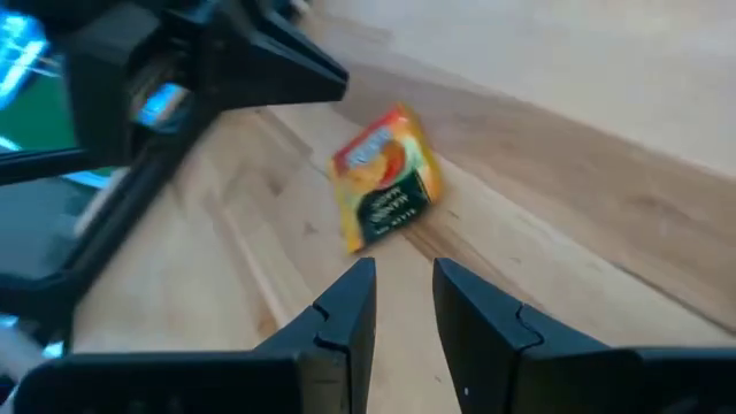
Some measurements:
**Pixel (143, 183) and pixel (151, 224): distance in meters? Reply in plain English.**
That's roughly 0.047 metres.

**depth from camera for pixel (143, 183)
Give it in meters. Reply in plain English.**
0.408 metres from the camera.

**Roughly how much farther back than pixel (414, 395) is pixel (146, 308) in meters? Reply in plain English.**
About 0.172 metres.

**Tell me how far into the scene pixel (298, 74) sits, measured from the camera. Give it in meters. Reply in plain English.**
About 0.199 metres.

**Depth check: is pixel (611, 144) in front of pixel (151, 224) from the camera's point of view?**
Yes

